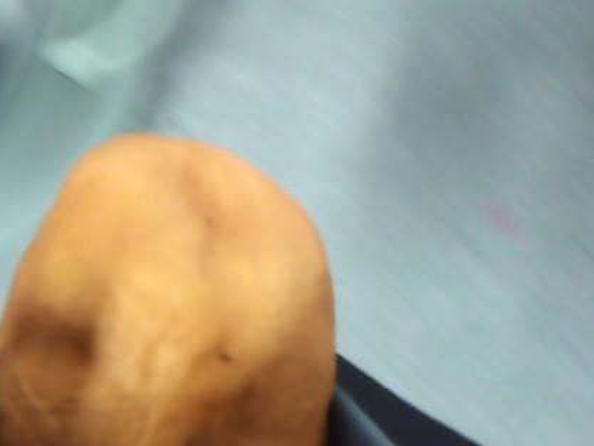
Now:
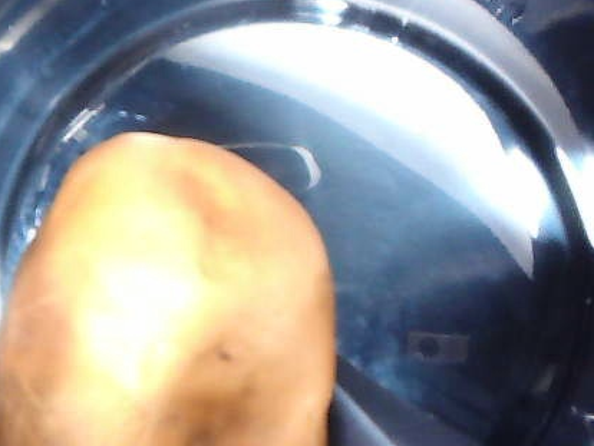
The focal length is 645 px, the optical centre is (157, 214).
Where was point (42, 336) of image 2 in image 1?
moved
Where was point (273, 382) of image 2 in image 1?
moved
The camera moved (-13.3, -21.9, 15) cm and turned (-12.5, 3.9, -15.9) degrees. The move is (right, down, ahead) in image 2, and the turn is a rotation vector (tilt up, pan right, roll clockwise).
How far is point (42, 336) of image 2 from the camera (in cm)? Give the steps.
Same point in image 1: it moved, so can't triangulate
Estimated depth ≈ 8.4 cm
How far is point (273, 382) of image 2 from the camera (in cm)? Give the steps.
Same point in image 1: it moved, so can't triangulate
Estimated depth ≈ 8.7 cm
